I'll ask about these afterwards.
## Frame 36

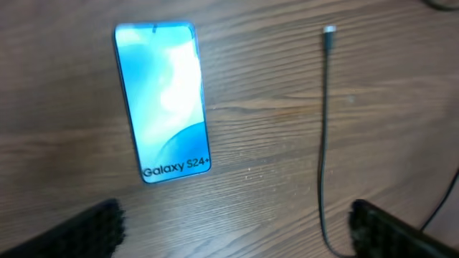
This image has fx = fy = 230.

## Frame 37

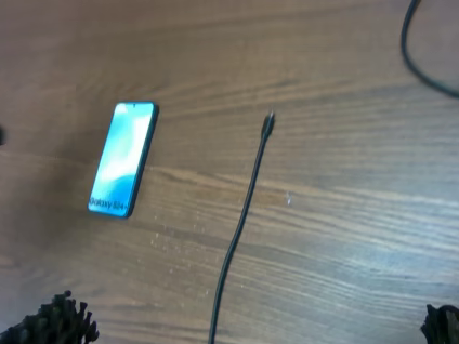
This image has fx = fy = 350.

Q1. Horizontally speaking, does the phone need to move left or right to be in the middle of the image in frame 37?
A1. right

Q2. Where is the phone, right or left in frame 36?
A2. left

